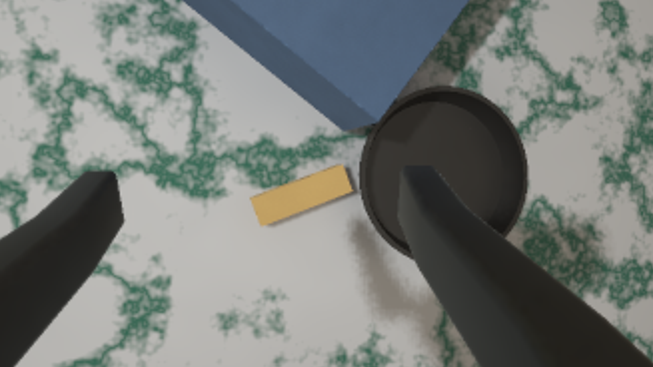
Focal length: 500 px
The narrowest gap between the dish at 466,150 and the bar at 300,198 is 0.5 centimetres.
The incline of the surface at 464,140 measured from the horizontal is 0 deg.
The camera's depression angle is 76 deg.
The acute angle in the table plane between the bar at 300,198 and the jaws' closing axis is 19 deg.
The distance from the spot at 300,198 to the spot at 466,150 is 13.4 centimetres.
